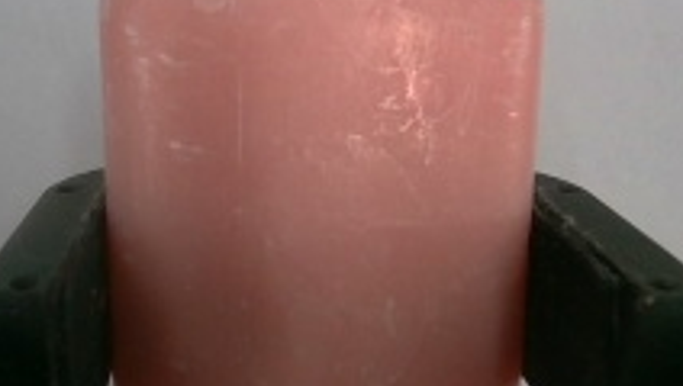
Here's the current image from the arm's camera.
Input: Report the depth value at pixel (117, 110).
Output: 7.9 centimeters
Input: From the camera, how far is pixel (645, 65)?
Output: 15.7 centimeters
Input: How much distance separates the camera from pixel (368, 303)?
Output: 8.5 centimeters
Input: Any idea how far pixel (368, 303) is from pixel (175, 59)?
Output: 3.6 centimeters
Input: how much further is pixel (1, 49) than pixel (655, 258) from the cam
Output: 4.9 centimeters
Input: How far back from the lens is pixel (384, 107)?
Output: 8.1 centimeters
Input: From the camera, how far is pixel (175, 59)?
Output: 7.6 centimeters
